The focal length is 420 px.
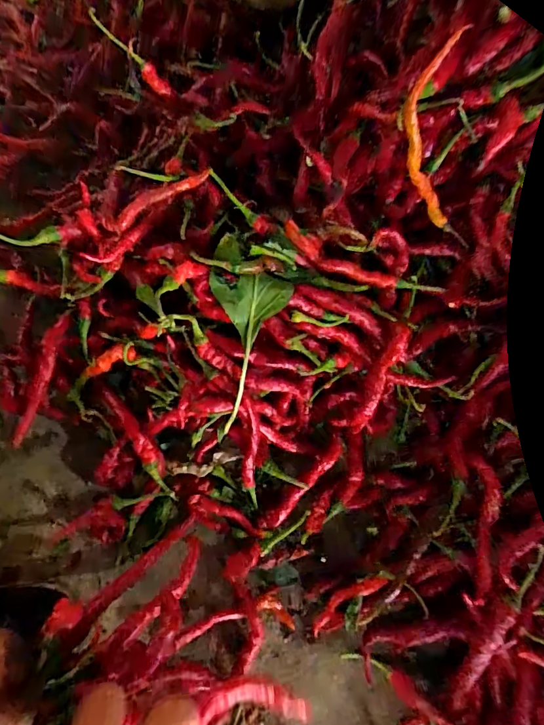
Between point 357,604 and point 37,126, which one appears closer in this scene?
point 357,604

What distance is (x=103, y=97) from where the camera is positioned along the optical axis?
1.411 ft

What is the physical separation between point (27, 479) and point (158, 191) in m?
0.27

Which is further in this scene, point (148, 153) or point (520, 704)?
point (148, 153)

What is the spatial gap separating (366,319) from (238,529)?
20.0 cm

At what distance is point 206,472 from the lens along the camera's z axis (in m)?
0.35

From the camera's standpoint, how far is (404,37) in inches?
13.96

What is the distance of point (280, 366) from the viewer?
340 millimetres

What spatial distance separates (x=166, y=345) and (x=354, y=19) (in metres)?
0.33

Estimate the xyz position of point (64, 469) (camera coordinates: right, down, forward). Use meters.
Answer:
(-0.181, 0.094, 0.369)

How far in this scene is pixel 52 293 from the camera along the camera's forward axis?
39.4cm

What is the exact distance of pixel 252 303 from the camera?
0.31m

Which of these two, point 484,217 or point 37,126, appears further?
point 37,126

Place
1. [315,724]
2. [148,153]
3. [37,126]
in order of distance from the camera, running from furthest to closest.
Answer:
[37,126], [148,153], [315,724]

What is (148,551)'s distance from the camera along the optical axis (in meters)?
0.34

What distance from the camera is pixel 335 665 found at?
12.98 inches

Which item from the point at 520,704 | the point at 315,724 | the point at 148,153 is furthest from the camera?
the point at 148,153

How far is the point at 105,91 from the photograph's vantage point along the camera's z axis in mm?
420

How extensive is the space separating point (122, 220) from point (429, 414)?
0.31 meters

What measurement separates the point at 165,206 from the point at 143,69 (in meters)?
0.14

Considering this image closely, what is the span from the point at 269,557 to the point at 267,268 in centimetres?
23.1

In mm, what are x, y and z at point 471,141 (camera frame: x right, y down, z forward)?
(151, -167, 320)

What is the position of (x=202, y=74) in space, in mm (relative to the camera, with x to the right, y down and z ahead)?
(-69, -284, 417)
